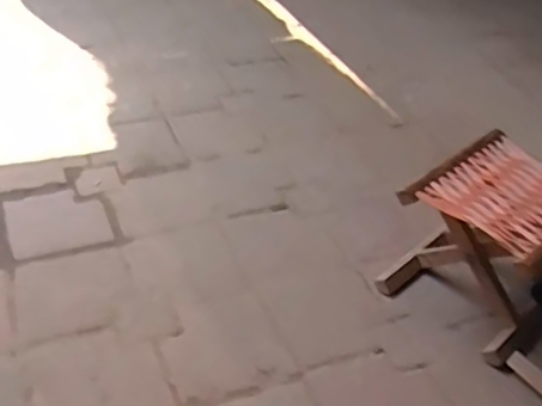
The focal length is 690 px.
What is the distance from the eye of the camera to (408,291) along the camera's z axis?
4.254 feet

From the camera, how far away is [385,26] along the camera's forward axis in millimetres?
2329

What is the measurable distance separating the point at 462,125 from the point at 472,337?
77.6 centimetres

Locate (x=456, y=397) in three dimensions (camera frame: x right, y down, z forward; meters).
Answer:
(0.306, 0.321, 1.128)

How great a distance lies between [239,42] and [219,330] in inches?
46.72

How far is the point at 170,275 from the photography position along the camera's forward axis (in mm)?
1299

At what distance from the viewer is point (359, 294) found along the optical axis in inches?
50.11

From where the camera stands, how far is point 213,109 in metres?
1.818

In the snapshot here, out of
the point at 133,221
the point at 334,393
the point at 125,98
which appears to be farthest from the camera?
the point at 125,98

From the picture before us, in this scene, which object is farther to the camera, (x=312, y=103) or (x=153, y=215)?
(x=312, y=103)

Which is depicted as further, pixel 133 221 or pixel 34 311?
pixel 133 221

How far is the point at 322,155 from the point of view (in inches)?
65.36

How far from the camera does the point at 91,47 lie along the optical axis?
80.67 inches

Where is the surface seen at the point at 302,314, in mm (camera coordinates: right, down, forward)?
(55, 196, 1210)

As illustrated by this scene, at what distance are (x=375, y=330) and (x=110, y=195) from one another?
2.087 feet

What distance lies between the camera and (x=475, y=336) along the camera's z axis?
1.235 metres

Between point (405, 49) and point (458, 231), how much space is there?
1095mm

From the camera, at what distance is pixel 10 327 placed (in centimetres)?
119.4

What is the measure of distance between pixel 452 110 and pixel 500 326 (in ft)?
2.695

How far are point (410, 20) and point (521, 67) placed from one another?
424 mm

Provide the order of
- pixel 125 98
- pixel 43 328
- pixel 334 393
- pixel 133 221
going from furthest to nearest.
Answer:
1. pixel 125 98
2. pixel 133 221
3. pixel 43 328
4. pixel 334 393

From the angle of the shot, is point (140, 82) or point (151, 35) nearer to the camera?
point (140, 82)

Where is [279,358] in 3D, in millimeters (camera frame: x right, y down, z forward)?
(14, 257, 1135)
